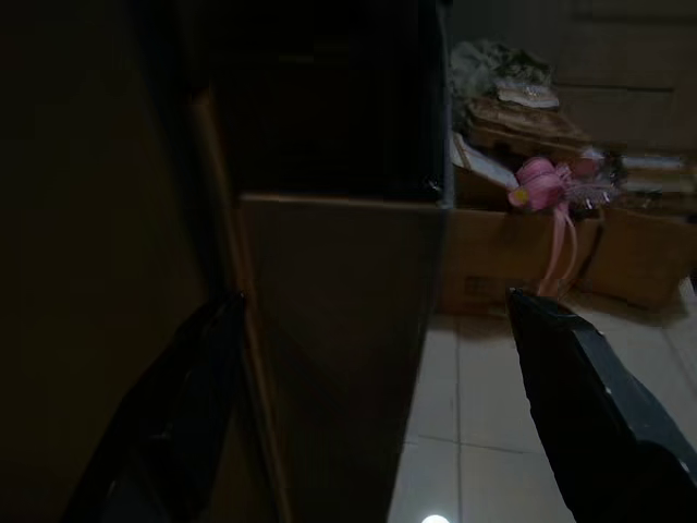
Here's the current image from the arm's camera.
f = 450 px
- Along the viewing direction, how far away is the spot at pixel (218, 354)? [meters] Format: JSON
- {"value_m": 0.088}
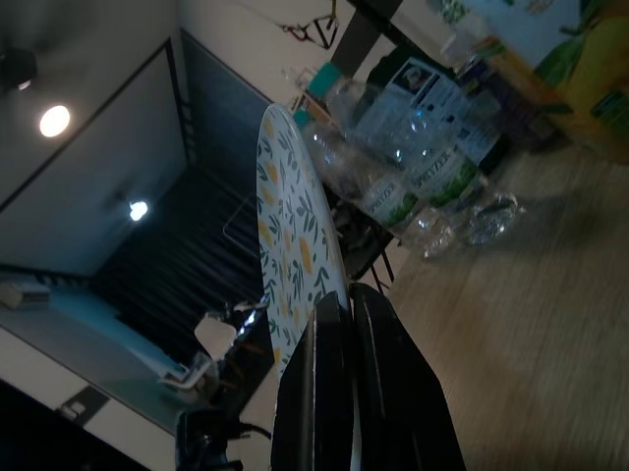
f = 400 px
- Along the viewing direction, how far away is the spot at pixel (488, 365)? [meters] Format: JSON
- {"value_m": 0.250}
